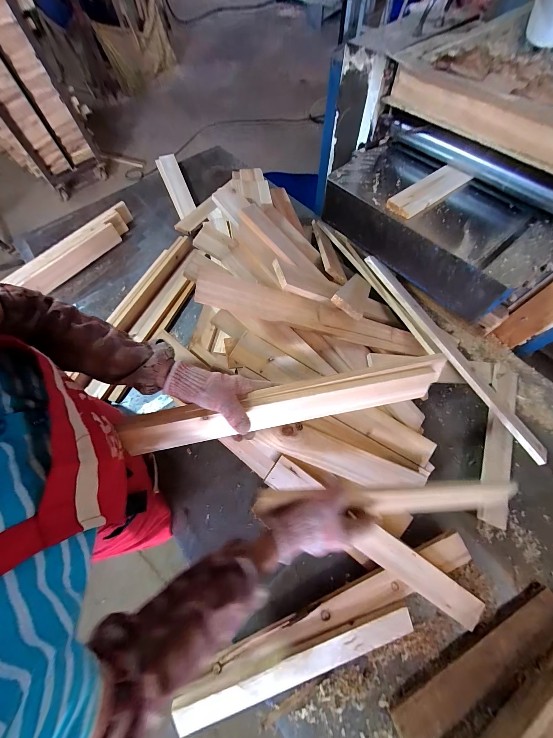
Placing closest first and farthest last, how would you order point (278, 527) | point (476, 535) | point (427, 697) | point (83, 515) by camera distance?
point (83, 515) < point (278, 527) < point (427, 697) < point (476, 535)

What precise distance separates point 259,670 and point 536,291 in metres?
0.989

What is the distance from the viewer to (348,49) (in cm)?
58.6

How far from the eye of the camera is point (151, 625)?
27.6 centimetres

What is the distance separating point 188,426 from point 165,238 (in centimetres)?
89.1

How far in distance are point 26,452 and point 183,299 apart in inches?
27.71

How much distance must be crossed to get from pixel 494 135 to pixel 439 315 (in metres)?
0.405

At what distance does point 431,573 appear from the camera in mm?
493

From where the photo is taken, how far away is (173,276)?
33.97 inches

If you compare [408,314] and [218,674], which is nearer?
[218,674]

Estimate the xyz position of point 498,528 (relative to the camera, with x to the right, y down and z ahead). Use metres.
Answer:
(0.491, 0.352, 0.555)

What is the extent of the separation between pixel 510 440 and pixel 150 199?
1.504m

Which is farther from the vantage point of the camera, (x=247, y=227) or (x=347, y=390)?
(x=247, y=227)

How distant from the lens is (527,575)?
0.525 metres

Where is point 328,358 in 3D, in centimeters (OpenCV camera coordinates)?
(11.5, -2.3, 55.3)

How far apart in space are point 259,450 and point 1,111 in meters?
2.601

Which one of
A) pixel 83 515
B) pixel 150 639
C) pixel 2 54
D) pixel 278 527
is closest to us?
pixel 83 515

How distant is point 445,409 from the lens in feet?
2.187

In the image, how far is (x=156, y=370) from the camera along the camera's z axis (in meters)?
0.350

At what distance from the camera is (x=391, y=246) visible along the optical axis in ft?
2.124

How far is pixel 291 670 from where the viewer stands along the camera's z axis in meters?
0.456

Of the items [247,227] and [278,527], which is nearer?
[278,527]

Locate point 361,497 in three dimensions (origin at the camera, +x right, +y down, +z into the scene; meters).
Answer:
(0.137, 0.206, 0.404)
